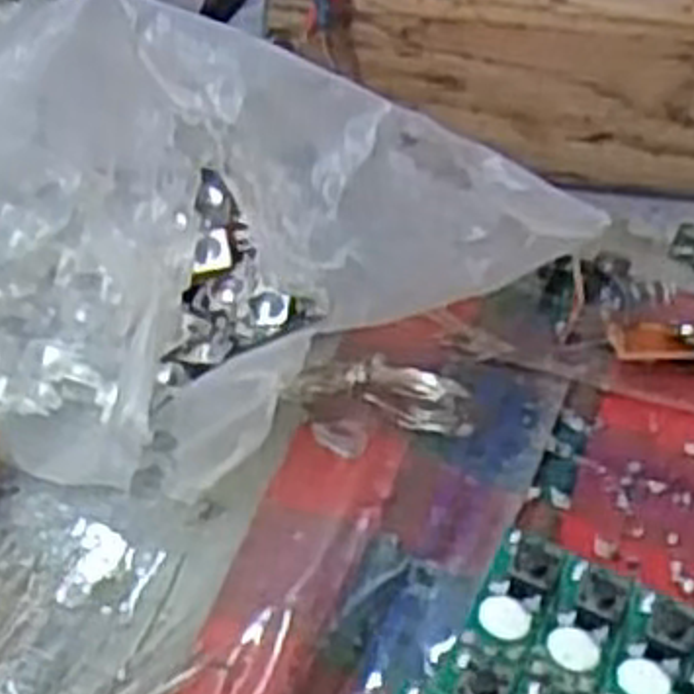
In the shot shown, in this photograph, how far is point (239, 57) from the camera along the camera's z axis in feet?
0.710

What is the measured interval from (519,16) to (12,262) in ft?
0.358

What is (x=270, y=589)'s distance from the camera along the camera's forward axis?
0.657ft

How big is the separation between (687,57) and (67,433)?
0.477 ft

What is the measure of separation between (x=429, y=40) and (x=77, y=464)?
0.115 m

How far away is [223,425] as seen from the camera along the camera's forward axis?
21.6cm

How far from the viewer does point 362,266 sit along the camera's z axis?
0.216 metres

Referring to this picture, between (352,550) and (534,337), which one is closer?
(352,550)

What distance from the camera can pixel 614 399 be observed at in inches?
9.69

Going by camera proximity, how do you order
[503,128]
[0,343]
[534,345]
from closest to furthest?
[0,343], [534,345], [503,128]

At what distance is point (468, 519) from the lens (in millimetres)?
221

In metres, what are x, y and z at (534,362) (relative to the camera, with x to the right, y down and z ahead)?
(0.032, 0.003, 0.250)

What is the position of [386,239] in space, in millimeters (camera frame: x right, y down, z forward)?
(6, -16, 218)

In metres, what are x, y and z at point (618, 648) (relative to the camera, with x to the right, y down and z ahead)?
(0.035, 0.039, 0.187)

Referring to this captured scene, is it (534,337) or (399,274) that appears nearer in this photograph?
(399,274)

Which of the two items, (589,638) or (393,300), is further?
(393,300)

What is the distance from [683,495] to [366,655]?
0.065m

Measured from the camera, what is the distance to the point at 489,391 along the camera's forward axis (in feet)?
0.800

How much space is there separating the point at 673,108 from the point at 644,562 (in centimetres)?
11.0

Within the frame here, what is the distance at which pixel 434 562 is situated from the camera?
0.699 feet

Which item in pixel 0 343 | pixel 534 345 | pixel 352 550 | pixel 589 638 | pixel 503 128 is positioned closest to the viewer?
pixel 589 638

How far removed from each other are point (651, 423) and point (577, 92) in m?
0.077

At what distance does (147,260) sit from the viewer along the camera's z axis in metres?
0.239
